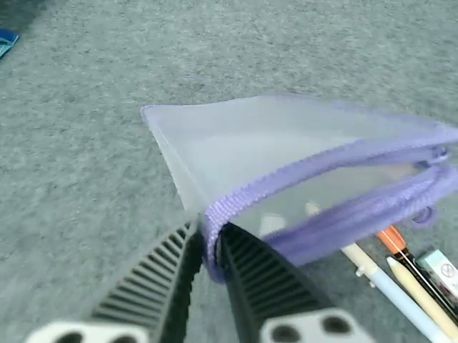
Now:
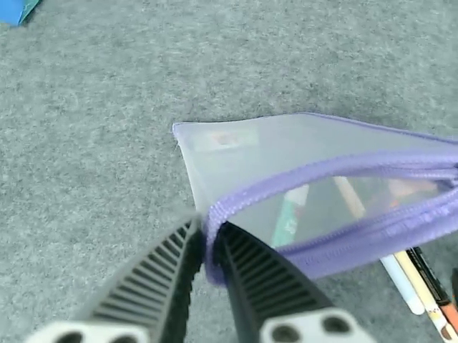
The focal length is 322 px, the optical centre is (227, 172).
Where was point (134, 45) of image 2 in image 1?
[86, 100]
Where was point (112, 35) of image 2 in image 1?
[63, 92]
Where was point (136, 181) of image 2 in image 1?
[86, 240]
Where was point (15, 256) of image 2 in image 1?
out of view
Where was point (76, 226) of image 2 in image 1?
[12, 301]
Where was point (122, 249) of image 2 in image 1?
hidden
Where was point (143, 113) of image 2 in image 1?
[95, 165]
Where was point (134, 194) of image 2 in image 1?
[83, 254]
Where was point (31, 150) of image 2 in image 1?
out of view
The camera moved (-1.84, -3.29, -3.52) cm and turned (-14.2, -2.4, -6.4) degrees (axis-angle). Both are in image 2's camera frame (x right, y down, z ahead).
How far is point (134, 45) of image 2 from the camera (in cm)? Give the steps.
Same point in image 1: (86, 100)
Lens distortion: small
Corrected for the turn = (86, 100) rotated by (14.2, 2.4, 6.4) degrees = (103, -5)
Disparity in y = -5 − 45 = -50 px
Pixels from centre = -5 − 172 = -177 px
Depth = (focal length × move down − pixels from centre × move ahead) / disparity = (322 × (-3.29) − (-177) × (-3.52)) / (-50) = (-1059.38 − 623.04) / (-50) = -1682.42 / (-50) = 33.6 cm
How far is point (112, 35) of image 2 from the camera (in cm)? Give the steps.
Same point in image 1: (63, 92)
Lens distortion: small
Corrected for the turn = (63, 92) rotated by (14.2, 2.4, 6.4) degrees = (79, -17)
Disparity in y = -17 − 35 = -52 px
Pixels from centre = -17 − 172 = -189 px
Depth = (focal length × move down − pixels from centre × move ahead) / disparity = (322 × (-3.29) − (-189) × (-3.52)) / (-52) = (-1059.38 − 665.28) / (-52) = -1724.66 / (-52) = 33.2 cm
